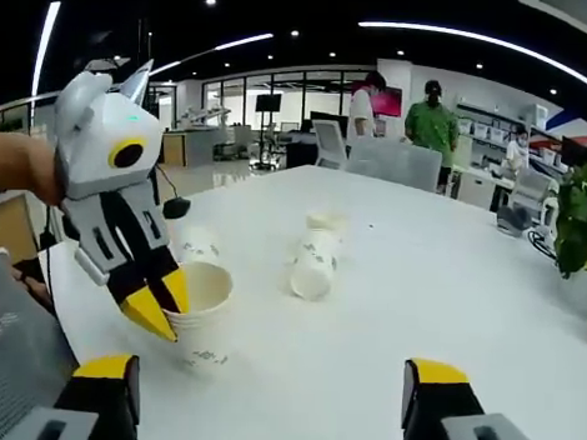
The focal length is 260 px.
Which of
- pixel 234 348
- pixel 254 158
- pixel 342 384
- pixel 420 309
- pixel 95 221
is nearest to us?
pixel 95 221

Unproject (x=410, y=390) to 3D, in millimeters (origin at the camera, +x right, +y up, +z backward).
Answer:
(48, -66, -81)

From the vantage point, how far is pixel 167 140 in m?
4.805

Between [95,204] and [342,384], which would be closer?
[95,204]

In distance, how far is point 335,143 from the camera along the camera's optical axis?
7.661ft

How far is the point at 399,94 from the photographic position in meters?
2.752

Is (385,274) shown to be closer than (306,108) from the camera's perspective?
Yes

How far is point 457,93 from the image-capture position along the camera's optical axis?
399.7cm

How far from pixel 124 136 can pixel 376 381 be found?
0.308 m

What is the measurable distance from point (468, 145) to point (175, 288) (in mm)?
3226

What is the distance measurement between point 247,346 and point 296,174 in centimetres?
93.4

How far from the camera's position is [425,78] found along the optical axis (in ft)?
13.832

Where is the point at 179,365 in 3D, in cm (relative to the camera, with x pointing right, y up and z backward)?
(-11.5, -15.0, -22.3)

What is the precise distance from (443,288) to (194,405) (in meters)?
0.409

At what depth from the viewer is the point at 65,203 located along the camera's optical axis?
0.451 feet

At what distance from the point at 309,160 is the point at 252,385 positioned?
458.3cm

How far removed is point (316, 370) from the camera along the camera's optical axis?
0.239 meters

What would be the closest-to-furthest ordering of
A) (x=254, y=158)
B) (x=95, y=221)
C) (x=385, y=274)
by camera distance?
(x=95, y=221), (x=385, y=274), (x=254, y=158)

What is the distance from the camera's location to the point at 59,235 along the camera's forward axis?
1332mm

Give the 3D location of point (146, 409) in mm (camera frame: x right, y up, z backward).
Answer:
(-130, -172, -165)

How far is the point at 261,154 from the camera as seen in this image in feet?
16.887

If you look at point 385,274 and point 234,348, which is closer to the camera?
point 234,348

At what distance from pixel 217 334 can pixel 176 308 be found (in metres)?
0.040
